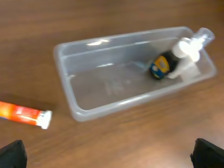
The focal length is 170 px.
[INFO] side offset from the gripper to the orange tube at pixel (x=3, y=110) (cm; count right as positive): -18.8
[INFO] the dark bottle at pixel (x=161, y=66) axial distance ahead of gripper (cm): 31.4
[INFO] range to the container at pixel (x=94, y=98) from gripper tips (cm): 28.8
